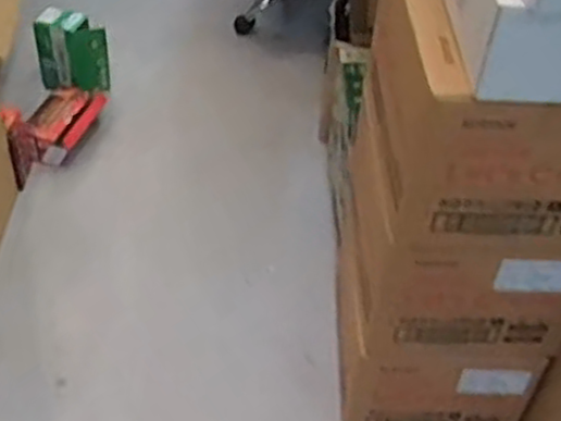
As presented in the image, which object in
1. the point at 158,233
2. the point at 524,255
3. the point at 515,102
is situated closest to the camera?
the point at 515,102

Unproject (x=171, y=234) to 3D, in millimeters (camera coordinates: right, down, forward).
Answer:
(-269, 57, 1956)

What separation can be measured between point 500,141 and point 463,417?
690mm

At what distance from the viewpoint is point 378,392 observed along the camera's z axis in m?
1.461

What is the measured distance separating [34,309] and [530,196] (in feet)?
3.564

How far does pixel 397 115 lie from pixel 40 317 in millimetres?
957

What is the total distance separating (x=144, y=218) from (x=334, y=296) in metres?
0.516

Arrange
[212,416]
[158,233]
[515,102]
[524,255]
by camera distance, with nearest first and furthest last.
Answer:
[515,102], [524,255], [212,416], [158,233]

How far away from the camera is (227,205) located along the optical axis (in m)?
2.015

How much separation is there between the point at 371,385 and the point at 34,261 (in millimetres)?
805

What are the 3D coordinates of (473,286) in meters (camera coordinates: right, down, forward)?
(0.298, 0.117, 1.272)

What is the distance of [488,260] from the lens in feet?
3.978

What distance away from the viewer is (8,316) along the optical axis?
5.504 ft

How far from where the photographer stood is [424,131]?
1053 mm

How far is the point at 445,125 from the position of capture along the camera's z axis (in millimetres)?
1014

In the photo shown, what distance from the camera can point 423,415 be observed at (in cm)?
152.7

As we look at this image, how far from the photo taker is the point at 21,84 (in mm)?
2339

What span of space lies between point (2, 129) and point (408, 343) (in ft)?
3.443

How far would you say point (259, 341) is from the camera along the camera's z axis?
5.858ft

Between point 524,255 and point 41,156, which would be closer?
point 524,255

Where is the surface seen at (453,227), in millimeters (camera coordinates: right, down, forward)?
(240, 23, 1130)

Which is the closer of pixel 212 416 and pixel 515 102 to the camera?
pixel 515 102
